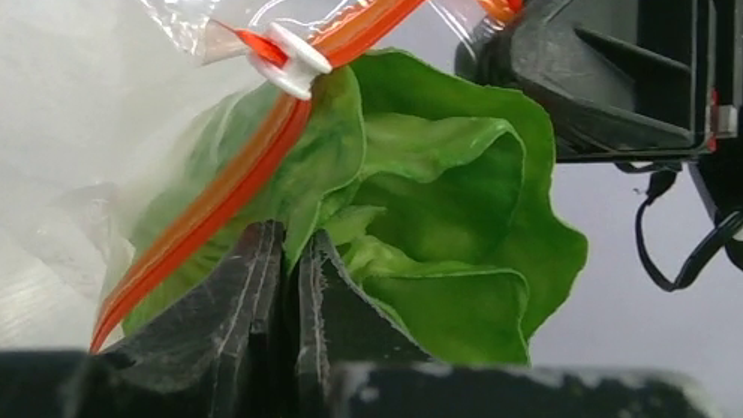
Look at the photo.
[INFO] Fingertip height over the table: 27 centimetres.
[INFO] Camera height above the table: 35 centimetres.
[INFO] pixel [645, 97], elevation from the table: 34 centimetres.
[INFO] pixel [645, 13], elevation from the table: 35 centimetres.
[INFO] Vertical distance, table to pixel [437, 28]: 31 centimetres.
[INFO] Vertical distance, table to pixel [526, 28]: 32 centimetres.
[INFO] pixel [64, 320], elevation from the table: 0 centimetres.
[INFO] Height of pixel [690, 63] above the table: 35 centimetres.
